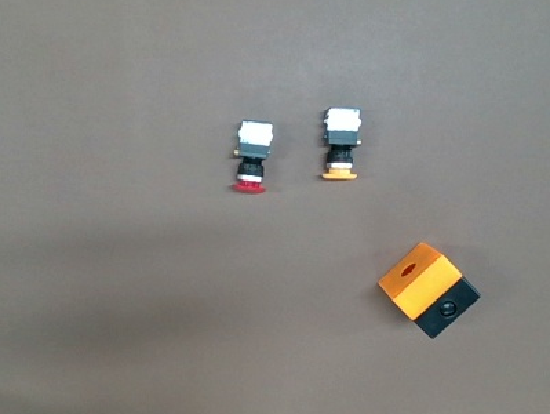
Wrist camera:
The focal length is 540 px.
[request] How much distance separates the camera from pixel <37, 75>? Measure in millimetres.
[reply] 598 mm, roughly.
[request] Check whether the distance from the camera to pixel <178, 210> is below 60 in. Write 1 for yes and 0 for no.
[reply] 1
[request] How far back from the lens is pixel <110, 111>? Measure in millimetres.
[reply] 606 mm, roughly.
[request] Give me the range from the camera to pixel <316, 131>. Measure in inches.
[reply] 24.3 in or so.
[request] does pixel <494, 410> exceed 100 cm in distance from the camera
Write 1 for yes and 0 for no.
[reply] 0
